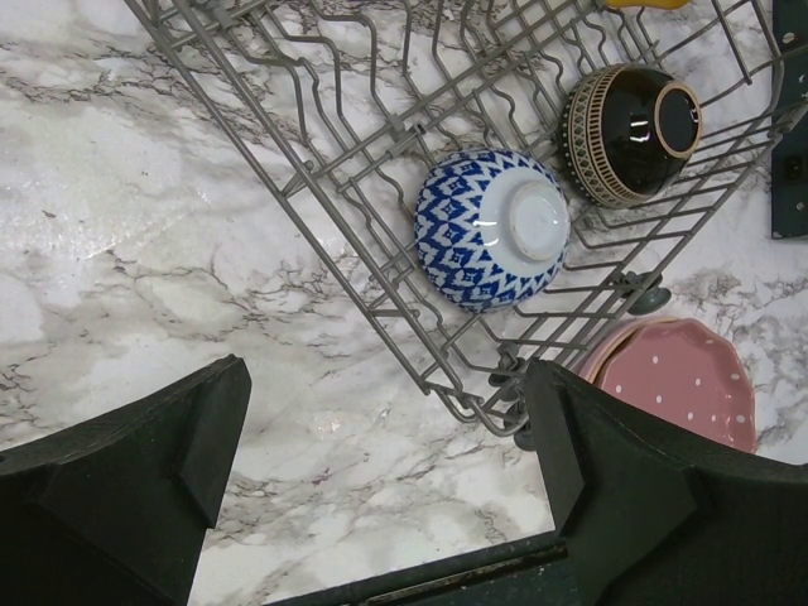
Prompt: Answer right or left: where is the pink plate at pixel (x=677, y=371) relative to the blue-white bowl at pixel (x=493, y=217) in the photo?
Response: right

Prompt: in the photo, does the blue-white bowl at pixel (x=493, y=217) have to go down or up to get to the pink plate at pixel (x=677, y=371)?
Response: down

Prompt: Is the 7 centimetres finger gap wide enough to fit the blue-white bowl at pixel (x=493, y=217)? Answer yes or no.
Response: no

